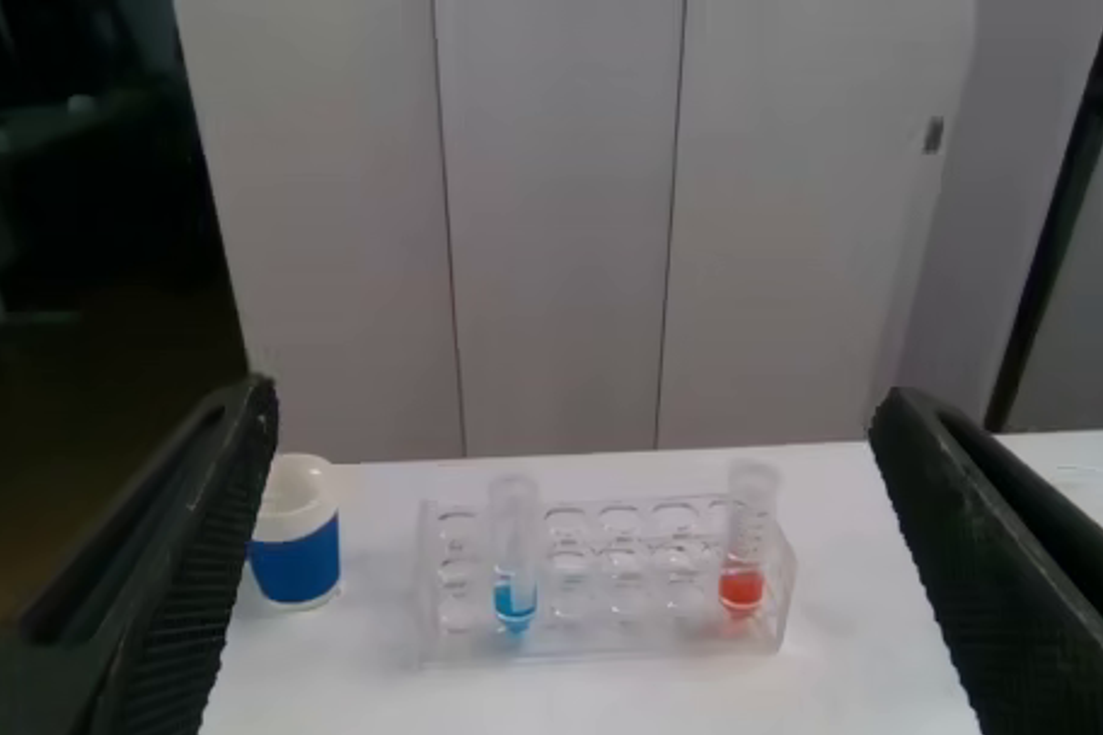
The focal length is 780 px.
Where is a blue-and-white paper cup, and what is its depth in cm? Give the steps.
Pixel: (291, 552)
Endpoints: (293, 455), (293, 605)
Size in pixels = 605 - 455 = 150 px
Physical size ≈ 10.6 cm
Depth = focal length × physical size / size in pixels = 780 × 10.6 / 150 = 55.1 cm
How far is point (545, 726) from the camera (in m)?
0.466
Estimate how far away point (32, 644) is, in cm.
7.3
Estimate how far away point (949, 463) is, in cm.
9.9
